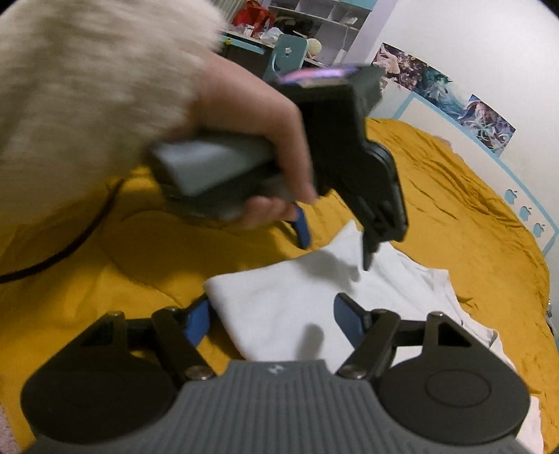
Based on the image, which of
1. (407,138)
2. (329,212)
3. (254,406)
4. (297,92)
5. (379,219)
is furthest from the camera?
(407,138)

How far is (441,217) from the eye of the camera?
0.71 m

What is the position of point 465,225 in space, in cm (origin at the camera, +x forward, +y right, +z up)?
(88.8, 78.7, 3.7)

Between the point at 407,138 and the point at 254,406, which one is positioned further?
the point at 407,138

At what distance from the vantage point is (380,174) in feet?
0.60

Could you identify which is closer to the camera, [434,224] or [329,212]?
[329,212]

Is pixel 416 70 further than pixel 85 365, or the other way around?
pixel 416 70

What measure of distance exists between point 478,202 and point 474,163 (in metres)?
0.47

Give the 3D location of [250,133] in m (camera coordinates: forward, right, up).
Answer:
(0.136, -0.015, 0.055)

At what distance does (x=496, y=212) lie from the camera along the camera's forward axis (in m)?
1.13

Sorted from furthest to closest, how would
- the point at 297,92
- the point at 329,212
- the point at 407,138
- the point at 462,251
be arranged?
the point at 407,138 → the point at 462,251 → the point at 329,212 → the point at 297,92

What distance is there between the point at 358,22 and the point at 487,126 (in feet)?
4.15

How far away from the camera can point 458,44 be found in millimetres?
1223

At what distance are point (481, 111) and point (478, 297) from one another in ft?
5.61

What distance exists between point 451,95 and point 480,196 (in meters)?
0.86

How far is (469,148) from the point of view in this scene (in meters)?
1.42

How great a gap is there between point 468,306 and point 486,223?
3.662ft

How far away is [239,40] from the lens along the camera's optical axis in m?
1.65

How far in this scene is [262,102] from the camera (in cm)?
12.0

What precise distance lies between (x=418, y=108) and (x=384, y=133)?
70.8 centimetres

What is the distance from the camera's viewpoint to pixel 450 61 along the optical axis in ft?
4.36

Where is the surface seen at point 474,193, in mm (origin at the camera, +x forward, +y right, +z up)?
(1178, 1134, 232)

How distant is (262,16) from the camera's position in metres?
1.83
